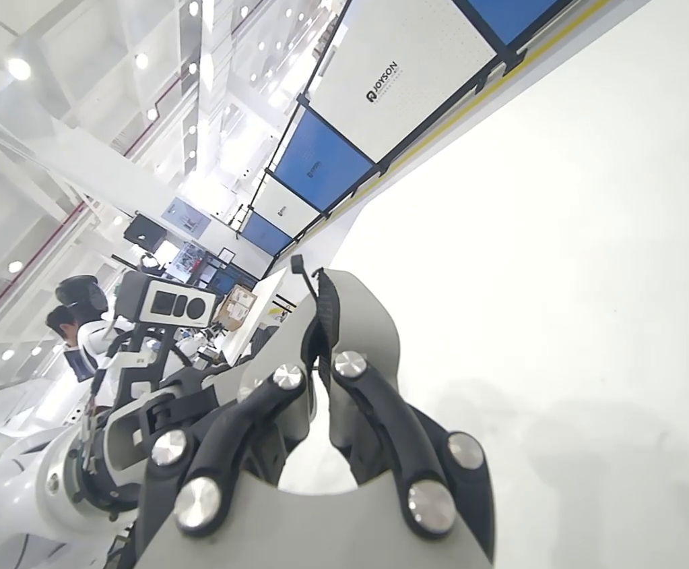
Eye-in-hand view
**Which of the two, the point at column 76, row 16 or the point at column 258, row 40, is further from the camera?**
point at column 258, row 40

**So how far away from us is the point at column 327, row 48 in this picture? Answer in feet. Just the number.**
8

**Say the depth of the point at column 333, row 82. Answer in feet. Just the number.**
9

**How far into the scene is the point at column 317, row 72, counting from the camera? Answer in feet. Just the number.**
9

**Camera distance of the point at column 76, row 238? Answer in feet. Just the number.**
17

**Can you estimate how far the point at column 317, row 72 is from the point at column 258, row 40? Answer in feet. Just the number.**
15

